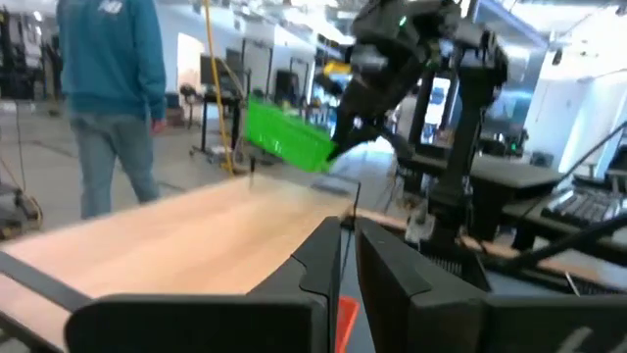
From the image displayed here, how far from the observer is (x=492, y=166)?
3.868 feet

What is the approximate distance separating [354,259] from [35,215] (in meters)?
2.770

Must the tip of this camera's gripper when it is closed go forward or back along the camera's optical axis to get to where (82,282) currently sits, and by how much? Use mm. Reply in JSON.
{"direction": "forward", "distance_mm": 113}

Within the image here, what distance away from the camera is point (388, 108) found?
43.0 centimetres

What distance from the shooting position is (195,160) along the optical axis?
4522 millimetres

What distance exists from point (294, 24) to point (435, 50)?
482.8 centimetres

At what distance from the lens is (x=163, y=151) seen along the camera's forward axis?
15.397ft

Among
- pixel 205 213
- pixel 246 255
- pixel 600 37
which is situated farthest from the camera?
pixel 600 37

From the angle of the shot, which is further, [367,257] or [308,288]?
[367,257]

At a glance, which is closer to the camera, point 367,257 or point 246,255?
point 367,257

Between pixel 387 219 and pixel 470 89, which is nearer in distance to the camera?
pixel 470 89

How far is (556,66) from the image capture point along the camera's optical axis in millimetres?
4175

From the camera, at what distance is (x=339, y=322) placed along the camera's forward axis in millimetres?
388

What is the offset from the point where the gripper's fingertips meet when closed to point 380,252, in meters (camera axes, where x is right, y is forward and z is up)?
(0.006, -0.032, 0.001)

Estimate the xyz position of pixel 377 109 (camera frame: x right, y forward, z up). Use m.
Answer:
(0.084, 0.430, 0.095)

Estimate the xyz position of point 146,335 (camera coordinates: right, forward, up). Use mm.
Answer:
(-19, 36, -18)

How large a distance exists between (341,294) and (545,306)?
509 mm

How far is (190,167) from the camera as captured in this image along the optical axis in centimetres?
417.0

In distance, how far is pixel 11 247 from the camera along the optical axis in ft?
0.817

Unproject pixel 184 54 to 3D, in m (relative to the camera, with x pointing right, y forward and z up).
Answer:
(-2.064, 4.951, 1.968)

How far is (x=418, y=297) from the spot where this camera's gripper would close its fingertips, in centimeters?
5.3

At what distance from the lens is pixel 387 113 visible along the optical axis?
43.7 centimetres

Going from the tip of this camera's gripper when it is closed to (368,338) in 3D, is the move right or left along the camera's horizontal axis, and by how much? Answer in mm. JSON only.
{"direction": "right", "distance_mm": 61}

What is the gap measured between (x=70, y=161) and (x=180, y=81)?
6.792ft

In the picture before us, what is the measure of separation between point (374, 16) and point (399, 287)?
0.384m

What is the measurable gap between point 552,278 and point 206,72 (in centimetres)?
524.3

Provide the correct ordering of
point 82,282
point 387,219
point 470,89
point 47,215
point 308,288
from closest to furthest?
point 308,288, point 82,282, point 470,89, point 387,219, point 47,215
